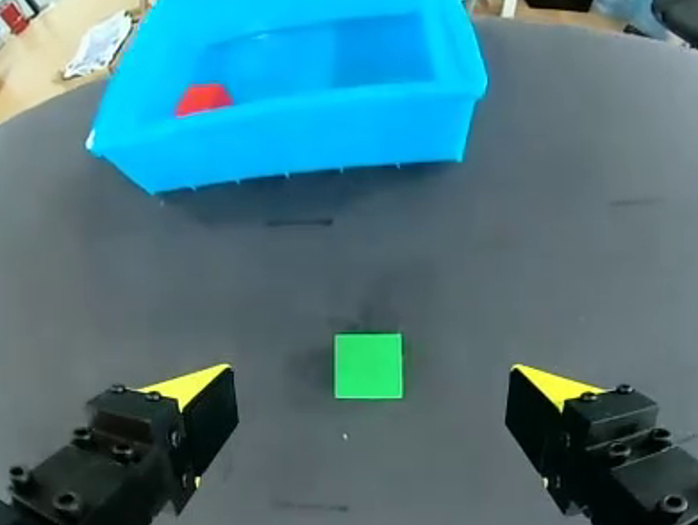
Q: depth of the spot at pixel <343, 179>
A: Looks like 0.222 m.
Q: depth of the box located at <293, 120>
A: Looks like 0.174 m.
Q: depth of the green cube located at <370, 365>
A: Looks like 0.160 m.
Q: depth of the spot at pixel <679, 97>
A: Looks like 0.205 m.
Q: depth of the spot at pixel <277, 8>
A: Looks like 0.253 m.
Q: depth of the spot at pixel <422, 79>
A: Looks like 0.236 m.
